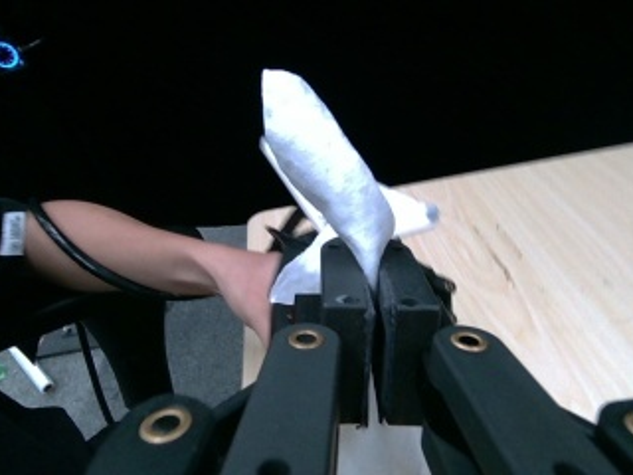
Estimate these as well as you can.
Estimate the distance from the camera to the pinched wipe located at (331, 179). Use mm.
95 mm
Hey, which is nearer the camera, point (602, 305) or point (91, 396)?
point (602, 305)
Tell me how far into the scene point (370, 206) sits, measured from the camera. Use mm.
95 mm
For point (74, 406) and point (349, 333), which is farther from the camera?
point (74, 406)
